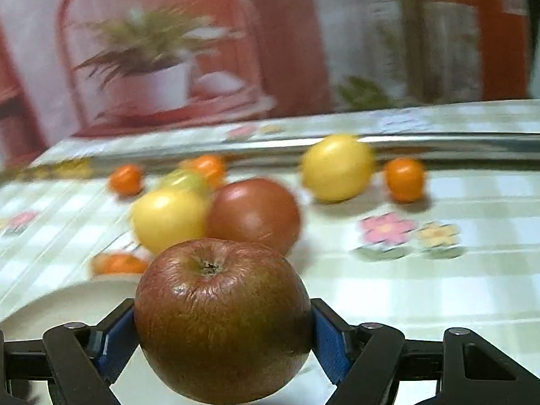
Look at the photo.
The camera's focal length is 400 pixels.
1. Measuring in pixels up from the bottom edge of the photo, is the small orange near column 404, row 175 at a greater height than the dark red apple near column 222, row 312?
yes
2. Zoomed in at the top of this image and scrolling down, which of the dark red apple near column 222, row 312 or the small orange near column 404, row 175 comes into view first?
the small orange
3. When rendering a z-buffer whose values increase with distance from the camera, which has the larger value, the dark red apple near column 222, row 312 or the lemon near column 339, row 168?
the lemon
4. If the dark red apple near column 222, row 312 were exchanged with the lemon near column 339, row 168, would the dark red apple near column 222, row 312 have to travel leftward in the camera's view?
no
5. Suppose the image were accidentally flipped horizontally. Would the lemon near column 339, row 168 then show up to the left or right of the dark red apple near column 222, row 312?
left
